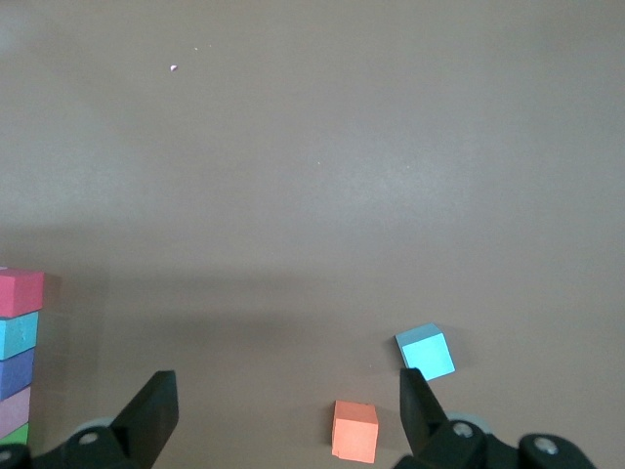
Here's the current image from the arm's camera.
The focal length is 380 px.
(1) How far away does the point at (520, 19) sit from the point where this was shot?
Solution: 564 millimeters.
(2) Tell me the distance from the viewpoint to the point at (117, 337).
Solution: 608 millimeters.
(3) Please compute the straight-line distance between the point at (198, 405) and the point at (287, 97).
Solution: 510 millimeters.
